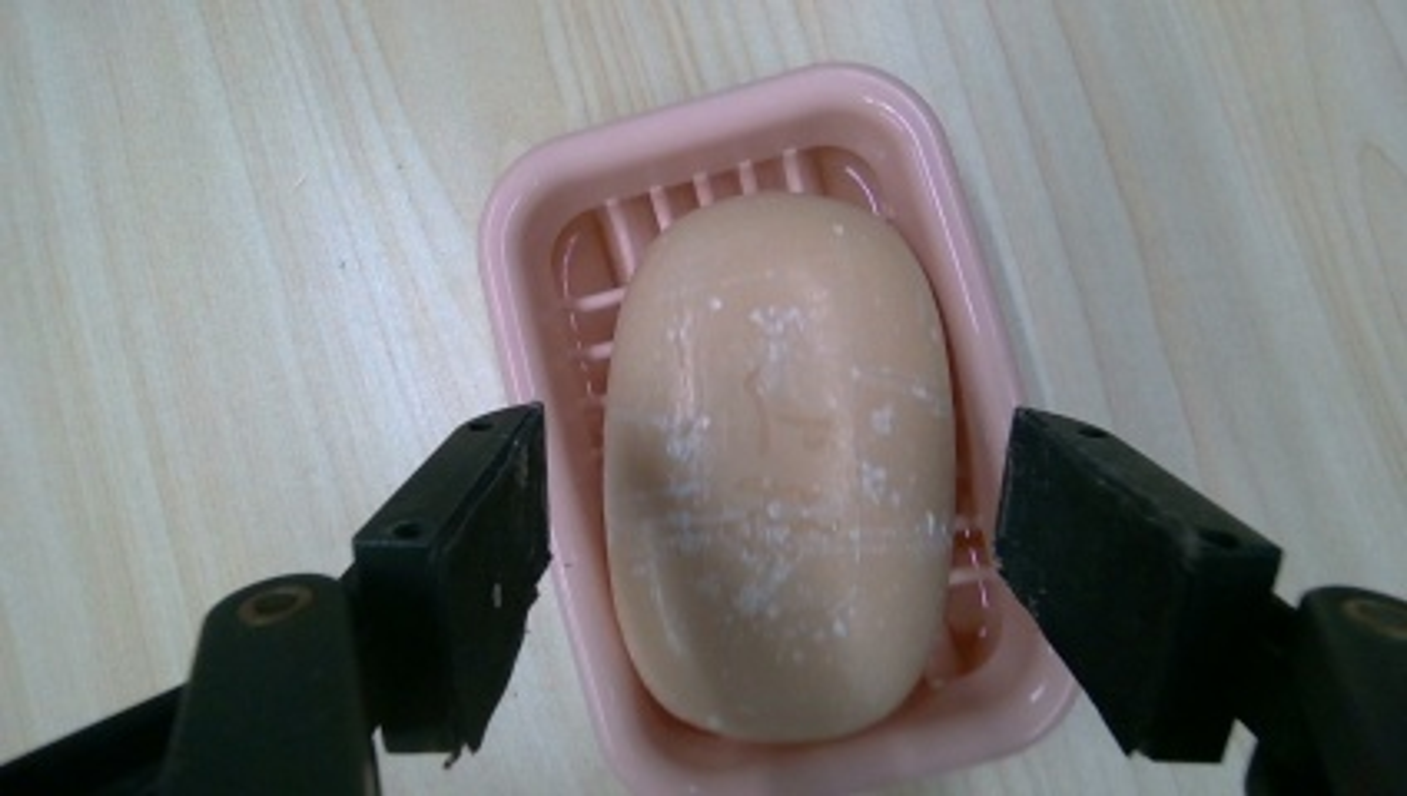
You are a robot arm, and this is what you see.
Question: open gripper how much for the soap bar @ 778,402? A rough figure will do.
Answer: Probably around 6 centimeters.

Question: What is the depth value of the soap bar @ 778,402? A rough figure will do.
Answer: Looks like 11 centimeters.

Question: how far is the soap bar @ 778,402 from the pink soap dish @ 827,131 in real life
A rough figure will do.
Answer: 5 centimeters or so.

